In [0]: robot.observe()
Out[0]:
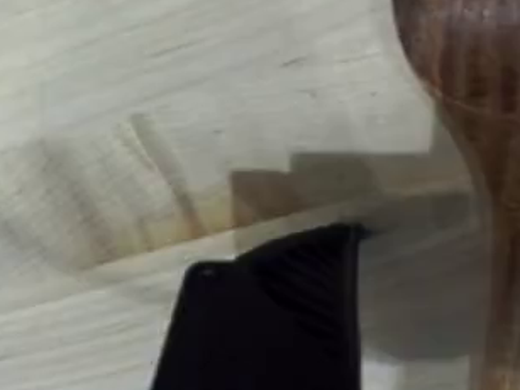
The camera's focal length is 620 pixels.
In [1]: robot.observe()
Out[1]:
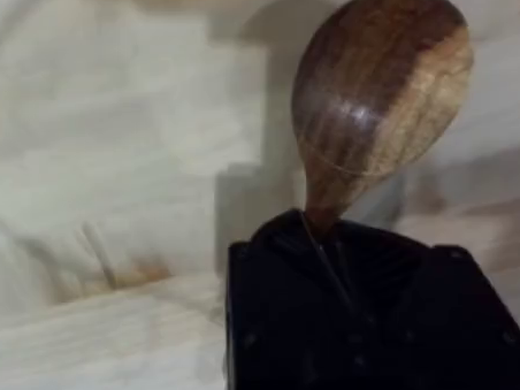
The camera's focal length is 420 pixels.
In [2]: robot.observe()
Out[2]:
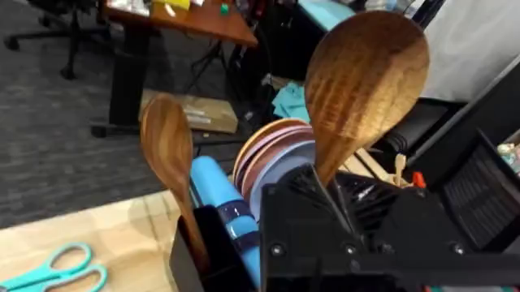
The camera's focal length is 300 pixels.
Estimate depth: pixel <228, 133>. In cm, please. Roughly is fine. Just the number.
216
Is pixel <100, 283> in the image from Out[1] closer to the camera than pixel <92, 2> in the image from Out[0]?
Nope
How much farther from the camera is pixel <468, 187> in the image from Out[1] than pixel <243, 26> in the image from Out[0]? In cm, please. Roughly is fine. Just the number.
7
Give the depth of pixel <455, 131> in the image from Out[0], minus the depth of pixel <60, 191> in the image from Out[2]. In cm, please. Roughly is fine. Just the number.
-110
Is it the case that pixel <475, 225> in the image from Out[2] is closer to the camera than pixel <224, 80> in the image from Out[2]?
Yep
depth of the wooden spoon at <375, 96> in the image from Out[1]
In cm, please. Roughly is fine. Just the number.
16
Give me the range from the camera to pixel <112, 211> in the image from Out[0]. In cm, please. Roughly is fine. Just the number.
22
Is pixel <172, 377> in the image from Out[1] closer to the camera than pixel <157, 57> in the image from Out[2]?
Yep
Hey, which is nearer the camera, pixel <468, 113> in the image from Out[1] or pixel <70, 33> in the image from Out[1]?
pixel <70, 33> in the image from Out[1]
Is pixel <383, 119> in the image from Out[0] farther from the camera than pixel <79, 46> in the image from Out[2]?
Nope
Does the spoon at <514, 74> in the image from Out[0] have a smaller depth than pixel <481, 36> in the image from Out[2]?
Yep
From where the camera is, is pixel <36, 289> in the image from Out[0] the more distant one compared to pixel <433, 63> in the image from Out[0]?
Yep
